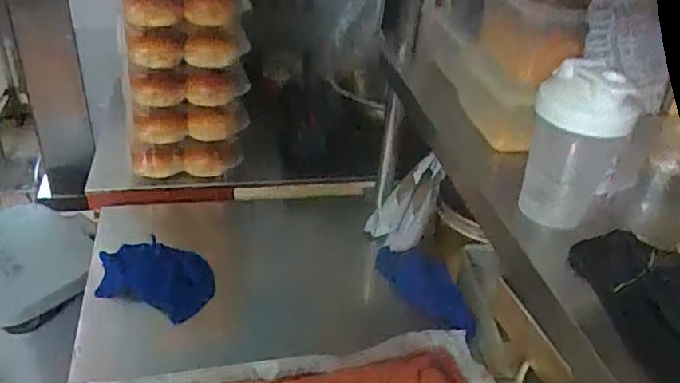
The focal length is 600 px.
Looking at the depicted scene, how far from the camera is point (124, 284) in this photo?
946 millimetres

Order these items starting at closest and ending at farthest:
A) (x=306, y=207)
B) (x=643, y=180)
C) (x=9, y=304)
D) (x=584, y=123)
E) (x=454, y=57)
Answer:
1. (x=584, y=123)
2. (x=643, y=180)
3. (x=454, y=57)
4. (x=306, y=207)
5. (x=9, y=304)

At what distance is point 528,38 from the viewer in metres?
0.704

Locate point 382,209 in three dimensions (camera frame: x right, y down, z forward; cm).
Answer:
(7.7, 3.3, 109.6)

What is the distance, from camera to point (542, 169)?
24.43 inches

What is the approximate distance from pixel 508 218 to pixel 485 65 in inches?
8.97

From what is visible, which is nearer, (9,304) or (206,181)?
(206,181)

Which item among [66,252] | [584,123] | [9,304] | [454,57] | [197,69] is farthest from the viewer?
[66,252]

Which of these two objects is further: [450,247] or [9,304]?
[9,304]

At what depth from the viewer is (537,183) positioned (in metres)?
0.628

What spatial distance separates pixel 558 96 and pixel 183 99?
0.726m

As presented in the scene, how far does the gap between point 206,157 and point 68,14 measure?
2.282ft

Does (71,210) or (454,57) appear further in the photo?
(71,210)

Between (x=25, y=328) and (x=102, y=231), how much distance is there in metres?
0.325

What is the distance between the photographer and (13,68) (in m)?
2.412

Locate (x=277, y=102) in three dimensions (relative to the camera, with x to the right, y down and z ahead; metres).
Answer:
(-0.114, -0.162, 1.099)

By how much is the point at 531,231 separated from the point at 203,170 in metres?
0.679

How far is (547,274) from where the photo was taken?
2.197ft

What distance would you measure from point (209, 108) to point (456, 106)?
17.82 inches

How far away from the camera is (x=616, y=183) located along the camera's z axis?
687 mm

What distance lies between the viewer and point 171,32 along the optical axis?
1021 millimetres

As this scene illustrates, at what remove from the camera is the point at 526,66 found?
0.703 meters

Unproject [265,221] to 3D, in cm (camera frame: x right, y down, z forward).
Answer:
(-14.9, 6.0, 120.5)
